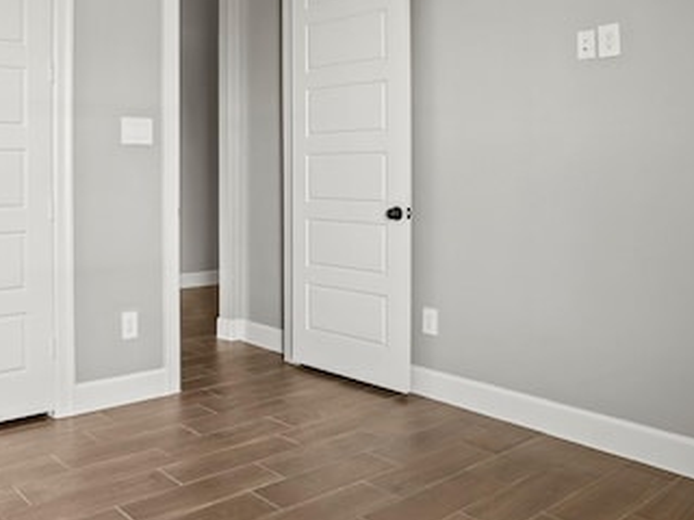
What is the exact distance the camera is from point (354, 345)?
3866mm

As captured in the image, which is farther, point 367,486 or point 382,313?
point 382,313

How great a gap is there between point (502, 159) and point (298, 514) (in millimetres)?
1826

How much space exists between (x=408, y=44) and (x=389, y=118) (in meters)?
0.37

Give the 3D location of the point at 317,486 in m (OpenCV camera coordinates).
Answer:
(-0.12, 0.80, 2.64)

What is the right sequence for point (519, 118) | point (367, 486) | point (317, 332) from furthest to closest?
point (317, 332) > point (519, 118) > point (367, 486)

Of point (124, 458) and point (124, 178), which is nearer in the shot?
point (124, 458)

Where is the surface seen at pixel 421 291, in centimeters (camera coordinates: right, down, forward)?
(36, 15, 375)

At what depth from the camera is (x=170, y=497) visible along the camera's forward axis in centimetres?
247

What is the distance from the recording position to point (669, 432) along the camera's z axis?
117 inches

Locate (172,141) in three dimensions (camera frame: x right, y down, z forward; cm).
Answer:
(-88, -59, 347)

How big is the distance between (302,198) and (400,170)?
71 cm

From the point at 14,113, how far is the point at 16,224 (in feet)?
1.59

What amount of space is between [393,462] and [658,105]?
1695 millimetres

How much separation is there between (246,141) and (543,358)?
2278 mm

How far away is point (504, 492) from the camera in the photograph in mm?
2701

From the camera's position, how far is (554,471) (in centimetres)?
292

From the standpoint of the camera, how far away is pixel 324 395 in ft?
12.1

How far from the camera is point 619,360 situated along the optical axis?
3103 mm

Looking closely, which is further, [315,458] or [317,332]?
[317,332]

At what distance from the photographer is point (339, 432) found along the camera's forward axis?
10.5 feet

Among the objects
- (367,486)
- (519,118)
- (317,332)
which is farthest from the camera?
(317,332)

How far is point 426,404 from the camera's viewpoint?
3.65m
